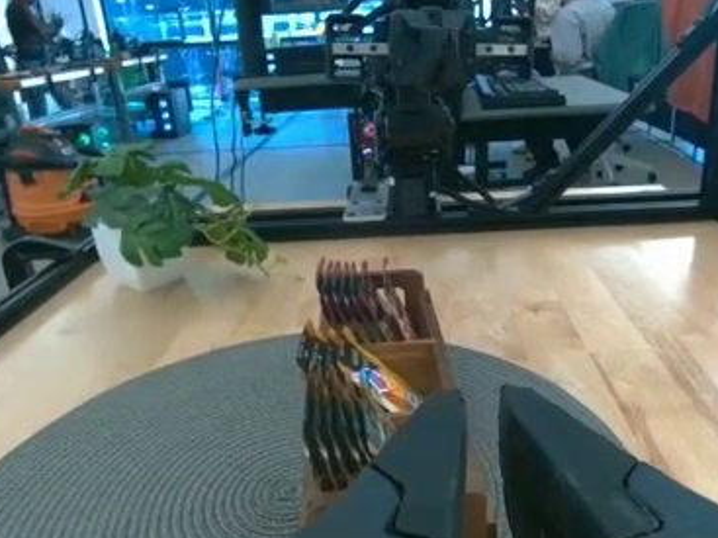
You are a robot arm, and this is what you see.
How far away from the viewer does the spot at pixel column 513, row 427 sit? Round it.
9 centimeters
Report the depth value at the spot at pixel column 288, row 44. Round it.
120 centimeters
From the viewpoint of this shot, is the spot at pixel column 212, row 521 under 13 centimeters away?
no
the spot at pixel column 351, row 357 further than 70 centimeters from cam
no
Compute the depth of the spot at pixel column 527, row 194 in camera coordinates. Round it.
75 centimeters
